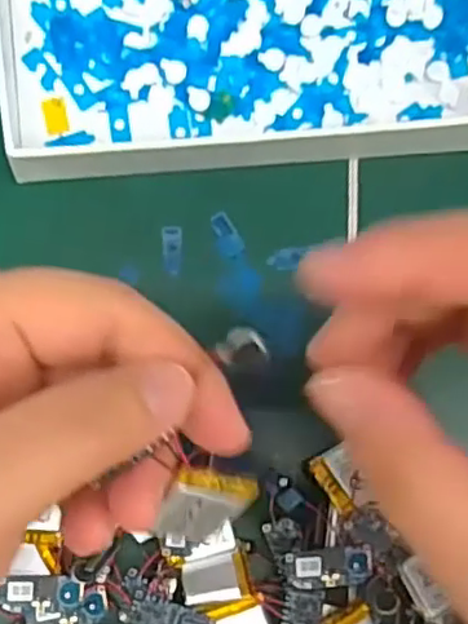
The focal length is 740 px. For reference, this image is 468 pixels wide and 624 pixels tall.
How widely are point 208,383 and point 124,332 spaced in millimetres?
21

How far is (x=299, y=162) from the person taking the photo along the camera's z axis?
27.9cm

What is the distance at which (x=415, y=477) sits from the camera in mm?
154

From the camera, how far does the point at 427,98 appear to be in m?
0.29

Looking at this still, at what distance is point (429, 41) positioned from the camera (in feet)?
0.95

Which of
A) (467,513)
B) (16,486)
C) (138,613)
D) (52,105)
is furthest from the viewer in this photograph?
(52,105)

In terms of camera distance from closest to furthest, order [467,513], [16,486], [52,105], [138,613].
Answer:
1. [16,486]
2. [467,513]
3. [138,613]
4. [52,105]

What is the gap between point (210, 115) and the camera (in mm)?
274

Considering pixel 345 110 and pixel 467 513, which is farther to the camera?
pixel 345 110

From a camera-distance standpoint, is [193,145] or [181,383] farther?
[193,145]

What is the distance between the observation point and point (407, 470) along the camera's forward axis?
0.15m

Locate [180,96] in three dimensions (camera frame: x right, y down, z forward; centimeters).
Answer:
(-2.0, -7.1, 27.3)

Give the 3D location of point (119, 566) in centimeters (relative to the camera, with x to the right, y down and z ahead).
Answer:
(-3.7, 8.4, 23.2)

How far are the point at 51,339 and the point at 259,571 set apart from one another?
0.437 ft

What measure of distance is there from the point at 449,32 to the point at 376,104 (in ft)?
0.11

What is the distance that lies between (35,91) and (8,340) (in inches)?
5.59

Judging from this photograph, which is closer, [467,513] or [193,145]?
[467,513]

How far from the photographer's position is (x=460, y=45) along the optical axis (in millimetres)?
291

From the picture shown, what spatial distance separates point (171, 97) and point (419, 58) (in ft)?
0.28

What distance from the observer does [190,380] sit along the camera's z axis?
6.21 inches

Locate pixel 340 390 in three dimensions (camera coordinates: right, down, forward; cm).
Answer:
(2.2, 1.7, 15.9)

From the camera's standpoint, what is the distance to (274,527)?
0.805 ft

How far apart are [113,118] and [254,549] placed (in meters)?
0.15
